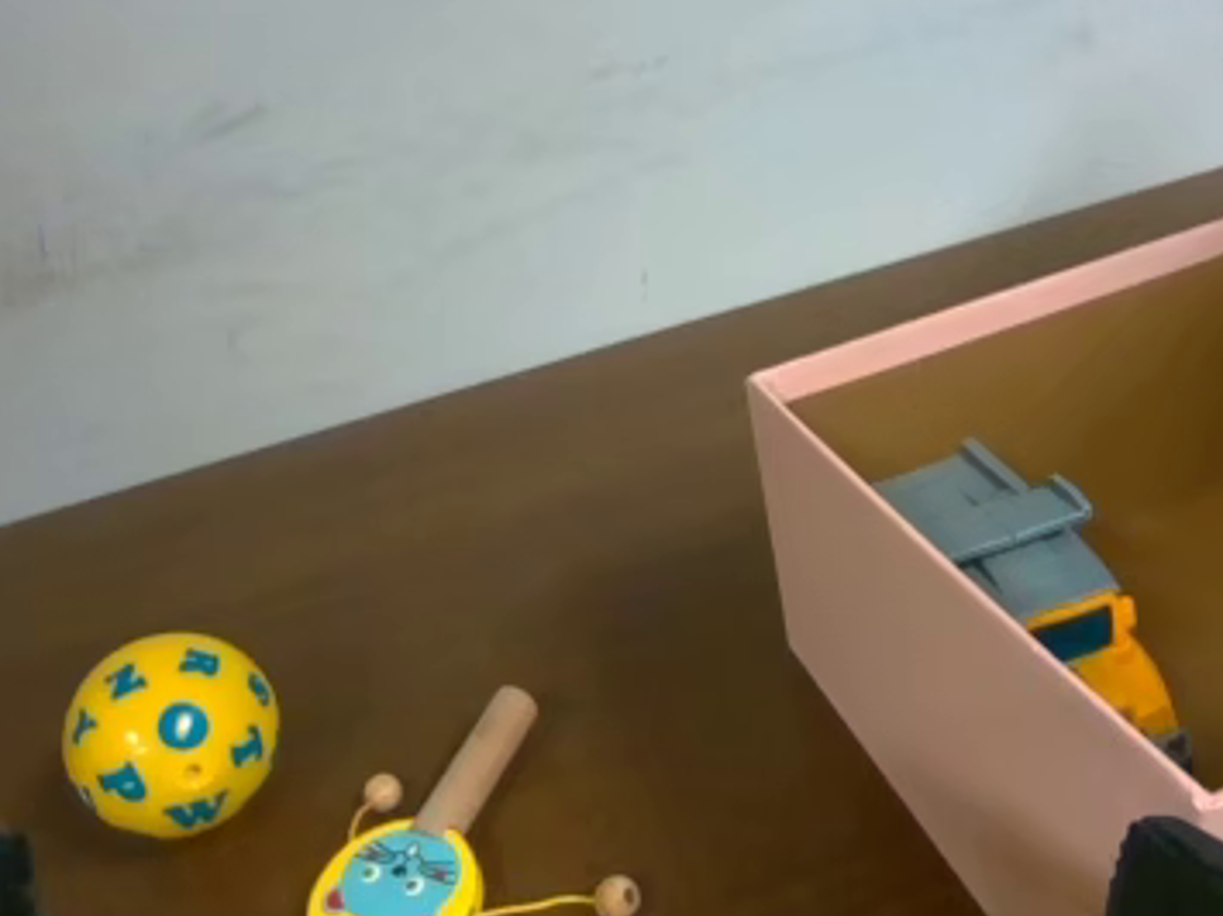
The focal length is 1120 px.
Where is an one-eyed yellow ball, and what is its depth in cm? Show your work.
Pixel: (177, 707)
Edges: (63, 735), (277, 735)
Apparent size = 277 − 63 = 214 px
True size ≈ 6.2 cm
Depth = focal length × true size / apparent size = 1120 × 6.2 / 214 = 32.4 cm
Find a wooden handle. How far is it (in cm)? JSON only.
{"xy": [484, 759], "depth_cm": 34.6}
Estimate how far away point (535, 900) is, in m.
0.31
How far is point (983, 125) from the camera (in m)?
0.62
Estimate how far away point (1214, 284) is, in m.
0.35
